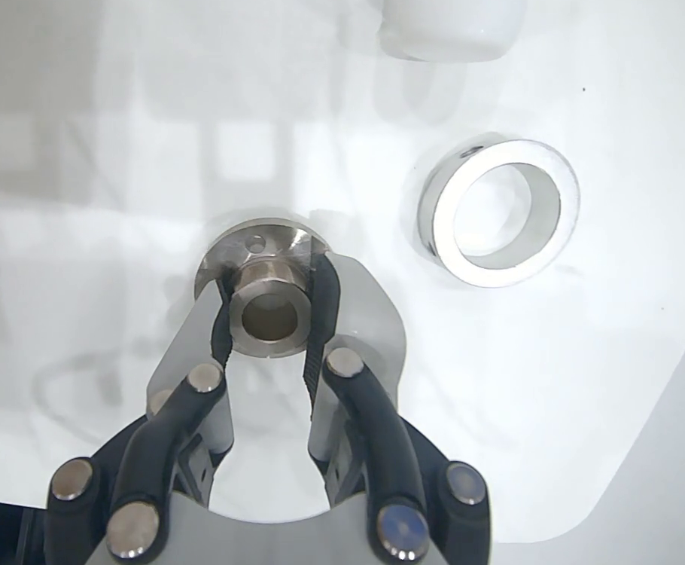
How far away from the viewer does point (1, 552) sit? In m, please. That's 0.535 m.
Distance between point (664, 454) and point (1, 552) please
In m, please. Roughly 1.555 m in a straight line.
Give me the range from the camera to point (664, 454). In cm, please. The camera is 108.8 cm from point (664, 454).
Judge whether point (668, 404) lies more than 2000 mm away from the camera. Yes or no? No.
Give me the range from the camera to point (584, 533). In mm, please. I'd estimate 1170 mm.
